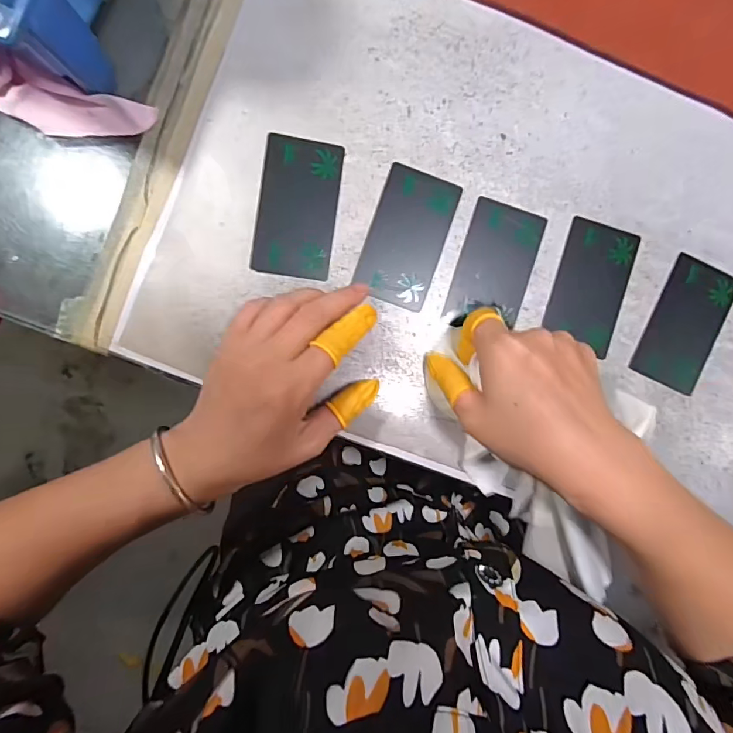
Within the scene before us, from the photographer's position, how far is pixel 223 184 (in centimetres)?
29.4

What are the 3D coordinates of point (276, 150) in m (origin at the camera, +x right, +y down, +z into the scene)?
(-0.057, -0.136, 0.295)

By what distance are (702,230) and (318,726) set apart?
0.363 meters

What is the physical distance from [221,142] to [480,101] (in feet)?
0.553

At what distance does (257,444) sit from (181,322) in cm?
9.9

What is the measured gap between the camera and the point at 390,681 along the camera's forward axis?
161 millimetres

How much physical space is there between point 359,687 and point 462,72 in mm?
338

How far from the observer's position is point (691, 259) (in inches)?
12.44

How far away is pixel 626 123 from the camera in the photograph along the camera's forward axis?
30.8cm

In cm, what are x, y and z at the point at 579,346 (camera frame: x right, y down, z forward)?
(11.7, -1.1, 25.6)

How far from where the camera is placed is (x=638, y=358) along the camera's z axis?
1.039 ft

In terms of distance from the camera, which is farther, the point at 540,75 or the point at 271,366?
the point at 540,75

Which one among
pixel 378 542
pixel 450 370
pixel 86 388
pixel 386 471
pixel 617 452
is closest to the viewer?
pixel 617 452

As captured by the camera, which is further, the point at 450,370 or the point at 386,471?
the point at 386,471

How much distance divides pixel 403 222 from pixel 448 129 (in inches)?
2.60

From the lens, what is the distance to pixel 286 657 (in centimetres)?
17.5

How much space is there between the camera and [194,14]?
292 mm

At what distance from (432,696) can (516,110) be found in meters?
0.324

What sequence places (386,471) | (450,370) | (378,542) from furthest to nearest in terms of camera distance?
(386,471) → (378,542) → (450,370)

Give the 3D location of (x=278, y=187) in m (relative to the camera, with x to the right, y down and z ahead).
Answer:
(-0.056, -0.113, 0.295)

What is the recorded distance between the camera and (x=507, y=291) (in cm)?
30.8

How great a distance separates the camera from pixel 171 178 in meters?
0.293
